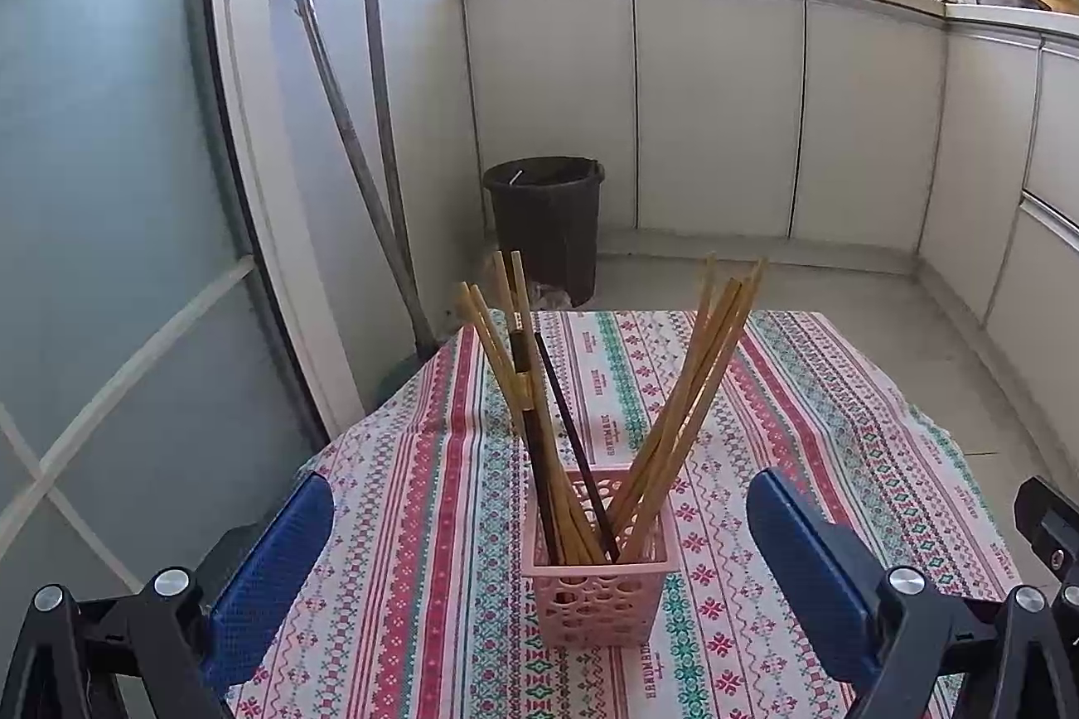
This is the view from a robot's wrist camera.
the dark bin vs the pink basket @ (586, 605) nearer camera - the pink basket
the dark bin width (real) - 213 mm
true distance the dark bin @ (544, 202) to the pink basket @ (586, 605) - 834 mm
